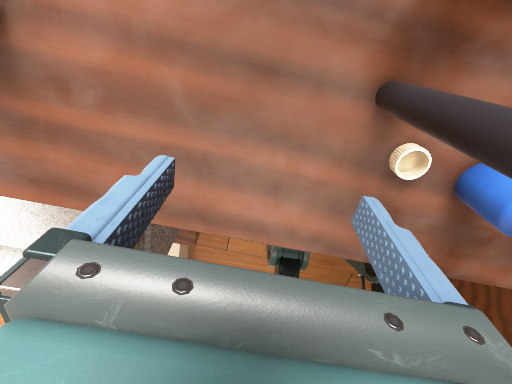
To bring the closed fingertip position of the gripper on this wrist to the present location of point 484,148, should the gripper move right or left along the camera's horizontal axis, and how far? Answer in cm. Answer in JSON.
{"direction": "right", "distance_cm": 7.9}

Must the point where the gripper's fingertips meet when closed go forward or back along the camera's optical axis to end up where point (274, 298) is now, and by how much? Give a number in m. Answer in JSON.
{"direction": "back", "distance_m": 0.093}

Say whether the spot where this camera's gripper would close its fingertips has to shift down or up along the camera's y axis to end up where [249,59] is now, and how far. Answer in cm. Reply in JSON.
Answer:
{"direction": "up", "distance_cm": 9.5}

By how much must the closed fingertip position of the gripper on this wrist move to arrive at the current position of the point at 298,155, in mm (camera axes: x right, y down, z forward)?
(29, -31, 65)

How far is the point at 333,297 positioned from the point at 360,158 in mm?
178

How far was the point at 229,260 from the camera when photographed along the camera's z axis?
1308 mm

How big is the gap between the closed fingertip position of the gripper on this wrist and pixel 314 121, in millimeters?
85

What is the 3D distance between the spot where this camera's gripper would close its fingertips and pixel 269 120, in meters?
0.077

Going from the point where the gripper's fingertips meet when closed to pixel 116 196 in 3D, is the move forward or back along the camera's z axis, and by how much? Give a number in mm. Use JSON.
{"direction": "back", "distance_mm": 51}

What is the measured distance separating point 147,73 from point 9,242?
1.317 feet

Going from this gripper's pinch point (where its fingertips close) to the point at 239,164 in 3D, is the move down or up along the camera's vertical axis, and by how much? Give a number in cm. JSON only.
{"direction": "up", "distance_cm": 2.4}

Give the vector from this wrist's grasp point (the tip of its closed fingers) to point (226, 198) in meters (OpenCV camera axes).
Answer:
(-0.035, 0.007, 0.089)

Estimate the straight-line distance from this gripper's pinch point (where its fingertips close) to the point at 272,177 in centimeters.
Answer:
7.8

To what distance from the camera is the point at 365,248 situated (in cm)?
13.7

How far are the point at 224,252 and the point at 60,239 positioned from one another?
1248mm

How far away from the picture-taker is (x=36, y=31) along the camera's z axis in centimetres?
18.0

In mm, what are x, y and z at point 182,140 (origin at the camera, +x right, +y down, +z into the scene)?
(-62, -44, 215)

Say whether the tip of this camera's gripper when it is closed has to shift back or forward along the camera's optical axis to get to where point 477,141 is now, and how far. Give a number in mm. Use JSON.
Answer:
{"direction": "back", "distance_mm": 54}

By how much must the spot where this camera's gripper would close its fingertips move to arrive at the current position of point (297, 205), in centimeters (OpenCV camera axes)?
(3.3, 1.3, 9.0)

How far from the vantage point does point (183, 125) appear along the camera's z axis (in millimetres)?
209
